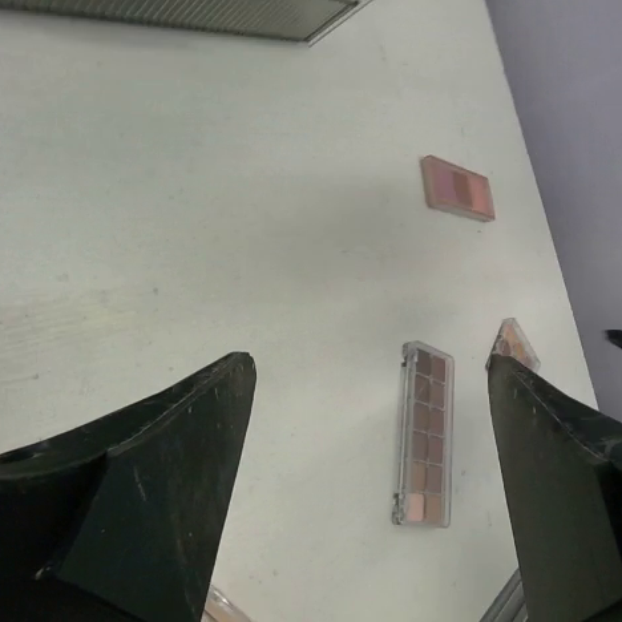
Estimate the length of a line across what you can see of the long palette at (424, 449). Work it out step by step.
True size ≈ 13.3 cm
Edge pixels: (420, 525), (430, 346)
Size in pixels = √((430 - 420)² + (525 - 346)²) = 179 px
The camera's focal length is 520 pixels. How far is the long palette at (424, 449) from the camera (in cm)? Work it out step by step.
Depth = focal length · true size / size in pixels = 520 · 13.3 / 179 = 38.6 cm
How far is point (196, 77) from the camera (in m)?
0.300
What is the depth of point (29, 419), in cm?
20.5
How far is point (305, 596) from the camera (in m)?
0.286
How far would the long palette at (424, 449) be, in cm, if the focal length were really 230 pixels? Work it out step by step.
Depth = focal length · true size / size in pixels = 230 · 13.3 / 179 = 17.1 cm
